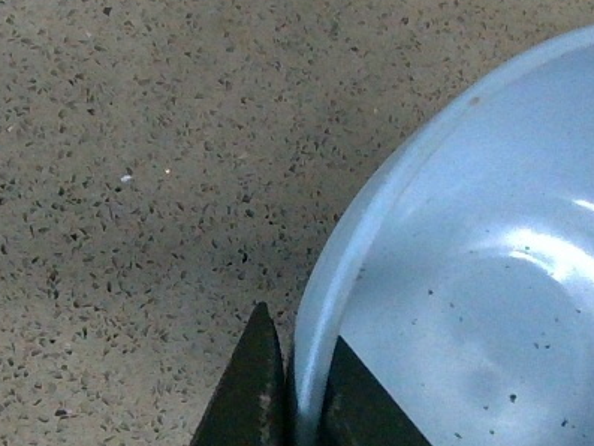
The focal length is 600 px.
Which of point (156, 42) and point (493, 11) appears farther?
point (493, 11)

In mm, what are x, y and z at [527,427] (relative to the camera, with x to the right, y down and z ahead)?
(54, 48, 150)

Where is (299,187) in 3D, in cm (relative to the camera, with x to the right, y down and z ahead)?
(0.1, -1.2, 20.3)

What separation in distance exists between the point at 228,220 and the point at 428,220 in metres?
0.076

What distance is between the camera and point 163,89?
0.634 ft

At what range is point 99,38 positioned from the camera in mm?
189

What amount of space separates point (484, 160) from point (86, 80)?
0.124 m

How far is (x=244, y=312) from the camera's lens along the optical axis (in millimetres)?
188

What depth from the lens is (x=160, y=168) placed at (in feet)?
0.615

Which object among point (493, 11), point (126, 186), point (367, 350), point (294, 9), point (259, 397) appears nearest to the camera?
point (259, 397)

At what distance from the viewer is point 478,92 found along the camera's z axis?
0.088 metres

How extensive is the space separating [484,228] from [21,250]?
0.414 ft

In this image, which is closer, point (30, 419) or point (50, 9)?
point (30, 419)

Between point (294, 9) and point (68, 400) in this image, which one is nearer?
point (68, 400)

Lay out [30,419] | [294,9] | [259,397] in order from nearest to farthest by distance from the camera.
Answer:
[259,397] → [30,419] → [294,9]

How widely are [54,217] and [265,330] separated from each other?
4.29 inches

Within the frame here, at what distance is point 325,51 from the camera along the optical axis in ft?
0.713

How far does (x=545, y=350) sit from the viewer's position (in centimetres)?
15.2

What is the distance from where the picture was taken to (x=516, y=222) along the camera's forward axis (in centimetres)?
14.7

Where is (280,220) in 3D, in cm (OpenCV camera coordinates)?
(-0.6, -0.1, 19.8)

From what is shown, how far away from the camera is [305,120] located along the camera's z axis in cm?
20.9

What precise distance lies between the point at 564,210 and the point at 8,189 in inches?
5.92

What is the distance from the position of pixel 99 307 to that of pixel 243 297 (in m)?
0.044
